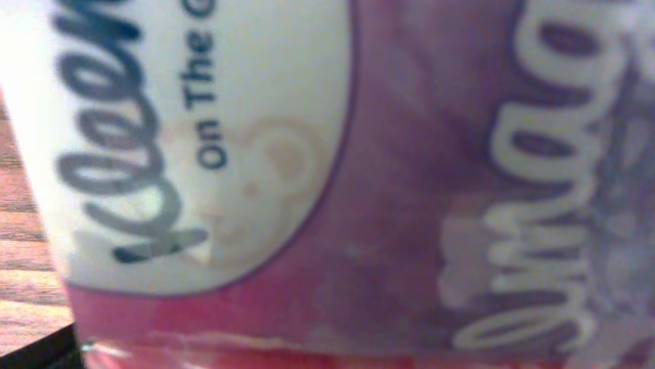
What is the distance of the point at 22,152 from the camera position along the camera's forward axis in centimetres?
8.0

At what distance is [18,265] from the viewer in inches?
3.66

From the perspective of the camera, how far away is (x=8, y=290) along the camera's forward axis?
0.315 feet

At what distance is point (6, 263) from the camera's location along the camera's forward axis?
0.303 feet

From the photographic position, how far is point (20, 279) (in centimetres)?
9.5

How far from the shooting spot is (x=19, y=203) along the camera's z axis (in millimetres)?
85

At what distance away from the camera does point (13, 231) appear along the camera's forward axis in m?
0.089

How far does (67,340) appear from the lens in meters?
0.062

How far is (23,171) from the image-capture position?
0.082m
